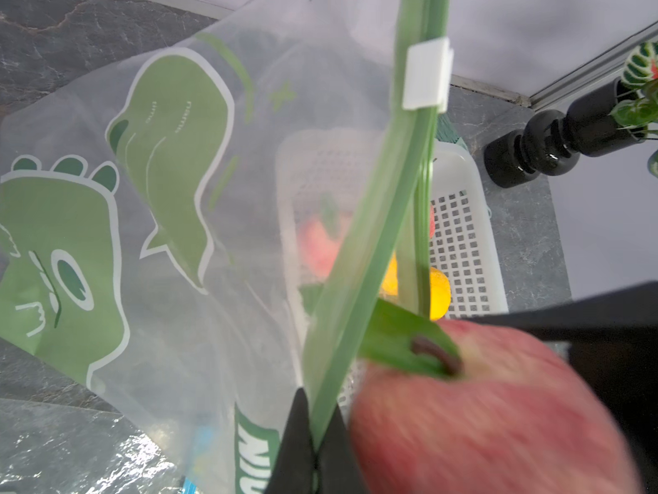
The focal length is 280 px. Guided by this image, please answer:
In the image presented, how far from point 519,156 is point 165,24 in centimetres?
56.5

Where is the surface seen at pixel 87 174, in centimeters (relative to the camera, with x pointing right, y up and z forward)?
(-25.6, 7.2, 27.6)

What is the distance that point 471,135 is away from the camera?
21.57 inches

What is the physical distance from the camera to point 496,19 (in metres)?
0.472

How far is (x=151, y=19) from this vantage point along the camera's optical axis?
1.024 ft

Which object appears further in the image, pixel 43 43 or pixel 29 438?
pixel 43 43

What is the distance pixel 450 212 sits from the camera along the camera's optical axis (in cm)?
38.2

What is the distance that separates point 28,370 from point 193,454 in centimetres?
16.5

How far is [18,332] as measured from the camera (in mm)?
224

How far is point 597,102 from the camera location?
41.0 centimetres

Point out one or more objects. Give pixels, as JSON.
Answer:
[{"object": "zip-top bag", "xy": [171, 214]}, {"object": "white slider", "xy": [427, 77]}]

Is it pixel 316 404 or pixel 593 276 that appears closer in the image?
pixel 316 404

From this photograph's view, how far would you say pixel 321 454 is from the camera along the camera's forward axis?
0.228ft

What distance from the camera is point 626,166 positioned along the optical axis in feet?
1.825

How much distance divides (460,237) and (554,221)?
0.394 metres

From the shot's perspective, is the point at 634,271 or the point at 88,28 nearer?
the point at 88,28

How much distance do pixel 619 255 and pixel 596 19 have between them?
388mm

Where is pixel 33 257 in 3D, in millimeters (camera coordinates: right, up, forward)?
(-278, -9, 243)
